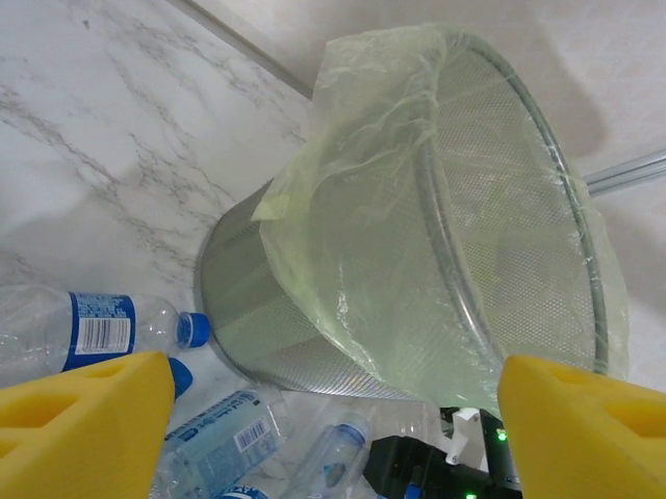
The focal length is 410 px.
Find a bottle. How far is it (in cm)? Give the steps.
Pixel: (239, 431)
Endpoints: (196, 415), (237, 479)
Size in pixels = sqrt((237 - 196)^2 + (479 - 415)^2) = 76 px
True size: about 6.0 cm
Depth = focal length * true size / size in pixels = 410 * 6.0 / 76 = 32.4 cm
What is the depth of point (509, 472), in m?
0.342
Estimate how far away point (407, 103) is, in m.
0.194
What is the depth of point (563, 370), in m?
0.082
